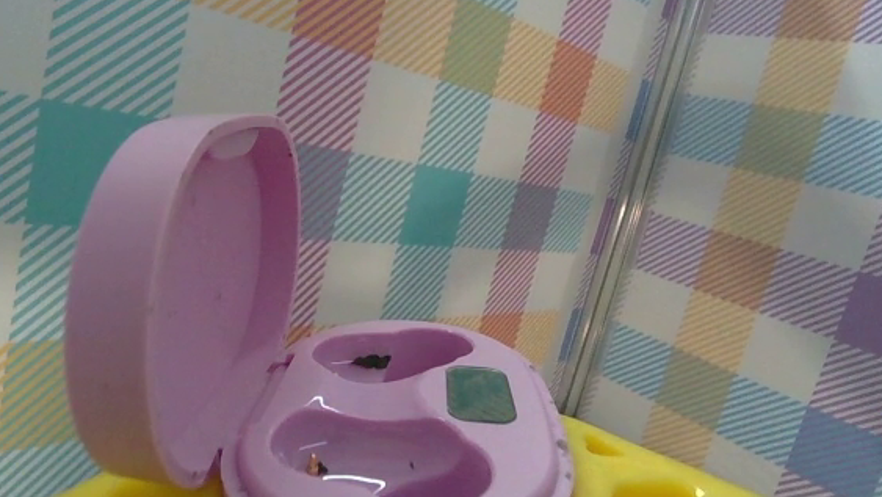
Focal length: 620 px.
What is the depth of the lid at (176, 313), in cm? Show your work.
Actual size ~ 3.6 cm
Edges: (150, 479), (208, 118)
Size in pixels = sqrt((208 - 150)**2 + (479 - 118)**2) = 366 px
Distance = focal length * actual size / size in pixels = 620 * 3.6 / 366 = 6.1 cm
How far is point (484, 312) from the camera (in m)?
0.793
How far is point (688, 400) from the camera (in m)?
0.860
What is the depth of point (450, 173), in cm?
67.9
